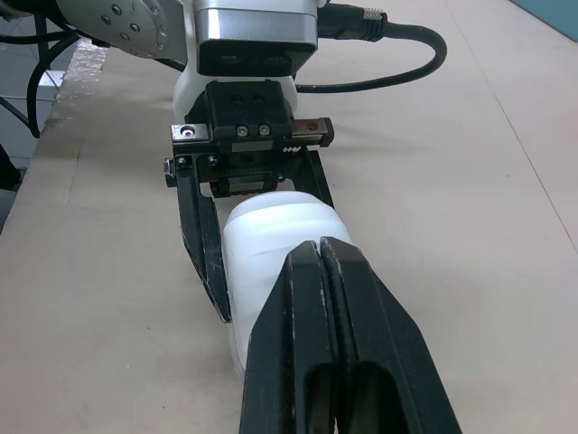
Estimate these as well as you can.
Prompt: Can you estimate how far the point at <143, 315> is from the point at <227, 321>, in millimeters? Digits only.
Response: 83

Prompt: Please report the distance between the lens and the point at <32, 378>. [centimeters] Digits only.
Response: 17

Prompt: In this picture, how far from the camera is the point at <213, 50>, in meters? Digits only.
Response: 0.12

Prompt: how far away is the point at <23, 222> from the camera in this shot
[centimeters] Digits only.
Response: 21

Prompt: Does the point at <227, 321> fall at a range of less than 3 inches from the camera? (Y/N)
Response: N.

